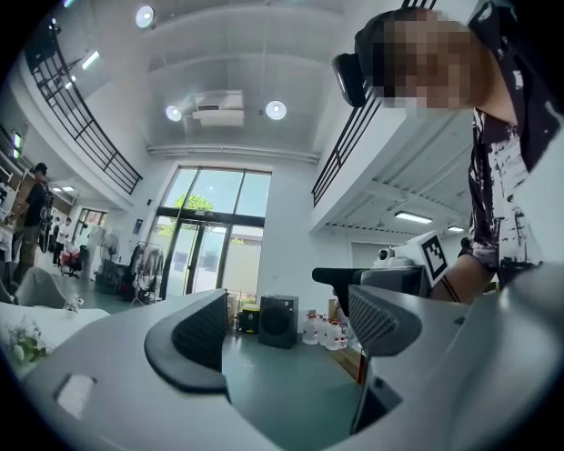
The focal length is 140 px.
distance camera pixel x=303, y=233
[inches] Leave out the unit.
146.6

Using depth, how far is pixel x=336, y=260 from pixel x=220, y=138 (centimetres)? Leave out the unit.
564.1

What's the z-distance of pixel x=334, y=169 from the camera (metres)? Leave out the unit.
2.668

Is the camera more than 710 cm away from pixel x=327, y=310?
no

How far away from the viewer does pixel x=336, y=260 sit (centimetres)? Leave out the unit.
352.8

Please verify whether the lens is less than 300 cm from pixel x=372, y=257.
no

